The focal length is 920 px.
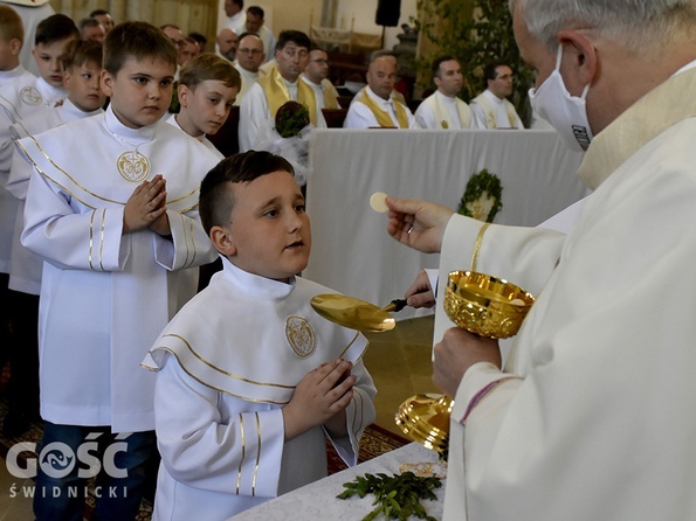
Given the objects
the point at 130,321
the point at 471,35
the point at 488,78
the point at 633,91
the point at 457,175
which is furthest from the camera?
the point at 471,35

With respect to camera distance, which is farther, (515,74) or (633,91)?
(515,74)

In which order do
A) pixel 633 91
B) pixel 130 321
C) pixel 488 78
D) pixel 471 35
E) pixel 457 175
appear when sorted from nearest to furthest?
1. pixel 633 91
2. pixel 130 321
3. pixel 457 175
4. pixel 488 78
5. pixel 471 35

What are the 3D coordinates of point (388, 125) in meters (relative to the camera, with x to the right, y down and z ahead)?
(0.35, -1.14, 7.75)

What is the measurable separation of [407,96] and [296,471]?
423 inches

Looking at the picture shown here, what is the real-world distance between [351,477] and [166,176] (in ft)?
5.04

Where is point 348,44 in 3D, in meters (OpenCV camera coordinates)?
(0.00, -3.53, 14.99)

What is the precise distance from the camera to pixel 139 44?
2920 mm

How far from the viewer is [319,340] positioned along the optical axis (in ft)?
7.40

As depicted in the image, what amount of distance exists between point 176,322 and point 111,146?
1014 millimetres

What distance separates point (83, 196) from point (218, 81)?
96 cm

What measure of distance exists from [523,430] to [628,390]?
15cm

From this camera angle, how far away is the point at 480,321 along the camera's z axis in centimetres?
145

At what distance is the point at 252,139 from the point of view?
5.95 meters

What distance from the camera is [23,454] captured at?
367cm

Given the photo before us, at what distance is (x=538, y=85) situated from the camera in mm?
1632

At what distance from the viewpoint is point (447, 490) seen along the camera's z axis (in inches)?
54.9

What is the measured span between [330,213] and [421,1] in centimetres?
685

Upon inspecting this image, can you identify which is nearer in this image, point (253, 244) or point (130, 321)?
point (253, 244)

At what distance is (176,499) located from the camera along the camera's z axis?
2.14 metres

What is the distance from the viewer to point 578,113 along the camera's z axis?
1.58 metres

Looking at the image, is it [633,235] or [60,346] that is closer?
[633,235]

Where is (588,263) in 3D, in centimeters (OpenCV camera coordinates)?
(31, 0, 119)
